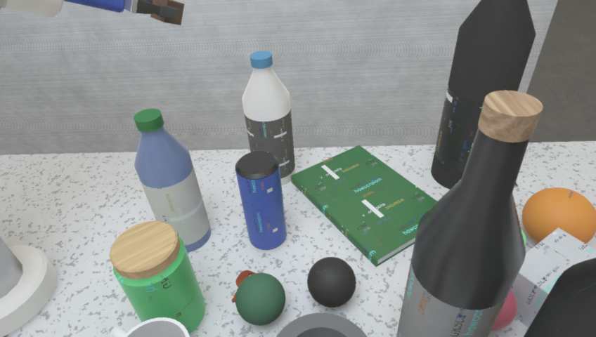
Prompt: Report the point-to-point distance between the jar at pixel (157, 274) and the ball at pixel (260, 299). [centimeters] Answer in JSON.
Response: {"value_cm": 11.0}

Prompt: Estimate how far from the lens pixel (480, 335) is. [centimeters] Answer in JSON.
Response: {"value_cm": 31.5}

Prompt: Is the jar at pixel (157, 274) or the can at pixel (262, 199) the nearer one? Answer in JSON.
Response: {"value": "jar"}

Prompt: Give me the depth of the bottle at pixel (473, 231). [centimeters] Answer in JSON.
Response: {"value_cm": 25.9}

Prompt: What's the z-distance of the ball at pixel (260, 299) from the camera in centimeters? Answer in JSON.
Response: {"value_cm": 41.7}

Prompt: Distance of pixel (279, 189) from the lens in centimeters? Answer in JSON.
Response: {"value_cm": 48.3}

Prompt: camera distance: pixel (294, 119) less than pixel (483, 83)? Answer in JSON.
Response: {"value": false}

